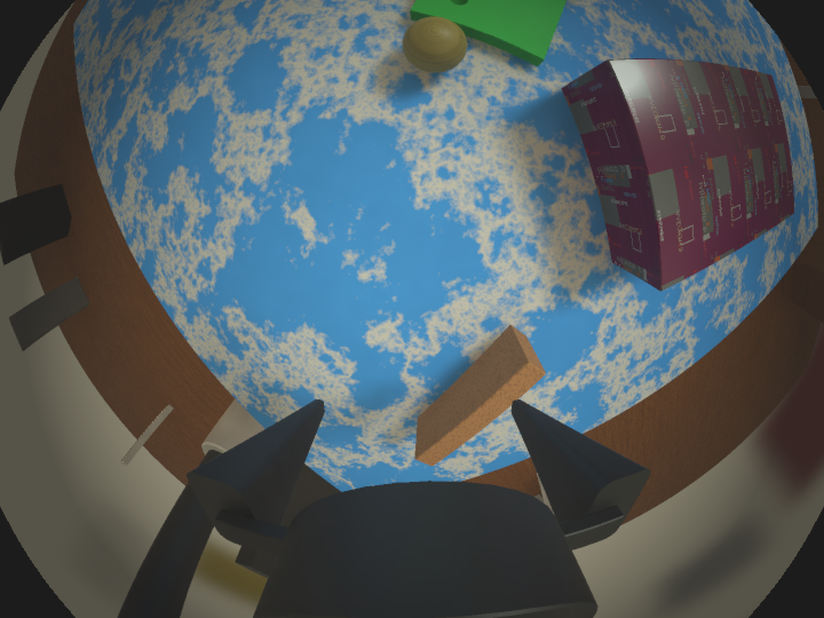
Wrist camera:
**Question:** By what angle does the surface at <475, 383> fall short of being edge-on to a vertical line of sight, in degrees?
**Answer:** 0 degrees

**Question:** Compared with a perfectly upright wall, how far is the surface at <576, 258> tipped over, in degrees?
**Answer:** 90 degrees

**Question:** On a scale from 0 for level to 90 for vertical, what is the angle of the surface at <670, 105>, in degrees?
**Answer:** 0 degrees

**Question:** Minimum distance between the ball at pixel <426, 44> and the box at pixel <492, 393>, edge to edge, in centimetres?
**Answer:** 18.8 cm

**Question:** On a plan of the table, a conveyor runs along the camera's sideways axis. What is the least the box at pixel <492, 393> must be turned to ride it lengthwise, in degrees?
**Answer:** 56 degrees

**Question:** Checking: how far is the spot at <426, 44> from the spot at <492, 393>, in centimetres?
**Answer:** 22.4 cm

